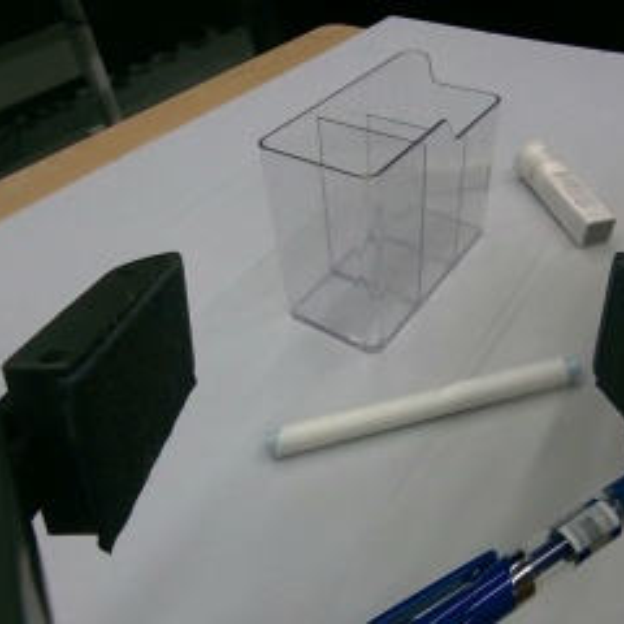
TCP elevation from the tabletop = 0.15 m
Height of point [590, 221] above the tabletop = 0.02 m
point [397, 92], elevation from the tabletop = 0.08 m
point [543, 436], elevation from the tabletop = 0.00 m
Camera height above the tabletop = 0.22 m
